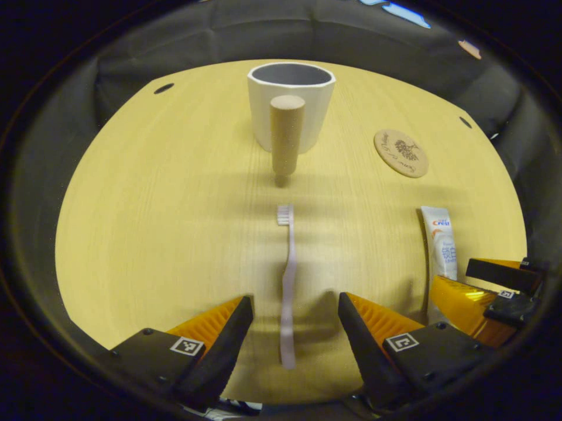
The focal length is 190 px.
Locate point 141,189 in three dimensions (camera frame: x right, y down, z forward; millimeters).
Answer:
(-184, -34, 196)

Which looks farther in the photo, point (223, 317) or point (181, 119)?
point (181, 119)

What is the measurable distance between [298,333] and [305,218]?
0.130m

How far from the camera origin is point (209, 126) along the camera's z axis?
0.232 meters

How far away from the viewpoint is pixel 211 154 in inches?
8.36

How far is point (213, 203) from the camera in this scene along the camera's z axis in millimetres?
188

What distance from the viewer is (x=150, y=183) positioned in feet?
0.652

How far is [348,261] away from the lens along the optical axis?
16.6 centimetres

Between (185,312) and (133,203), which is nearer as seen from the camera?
(185,312)

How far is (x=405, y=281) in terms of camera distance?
0.509 ft

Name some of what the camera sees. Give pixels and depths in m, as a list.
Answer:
- light wooden peg-shaped handle (286,140): 0.125 m

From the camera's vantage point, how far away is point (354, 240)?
173mm

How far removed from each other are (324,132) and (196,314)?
286mm

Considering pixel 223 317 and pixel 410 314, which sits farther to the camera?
pixel 410 314

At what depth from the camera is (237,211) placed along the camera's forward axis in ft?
0.607

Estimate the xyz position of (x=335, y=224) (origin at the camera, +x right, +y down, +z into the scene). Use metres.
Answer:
(0.054, 0.015, 0.180)

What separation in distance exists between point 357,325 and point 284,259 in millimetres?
96

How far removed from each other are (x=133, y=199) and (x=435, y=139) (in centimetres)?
49.9
